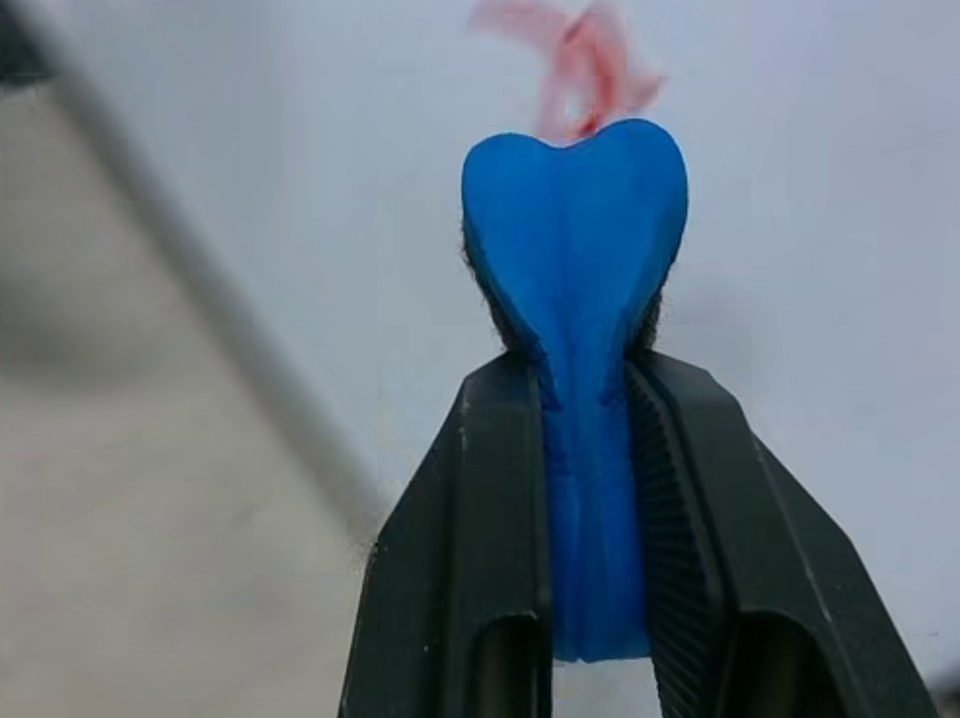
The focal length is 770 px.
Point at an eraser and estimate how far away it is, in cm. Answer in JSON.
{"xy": [577, 273], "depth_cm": 9.8}
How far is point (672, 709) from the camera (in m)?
0.070
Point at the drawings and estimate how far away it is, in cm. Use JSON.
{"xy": [569, 51], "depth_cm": 15.8}
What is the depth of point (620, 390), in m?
0.089
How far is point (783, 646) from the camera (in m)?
0.060
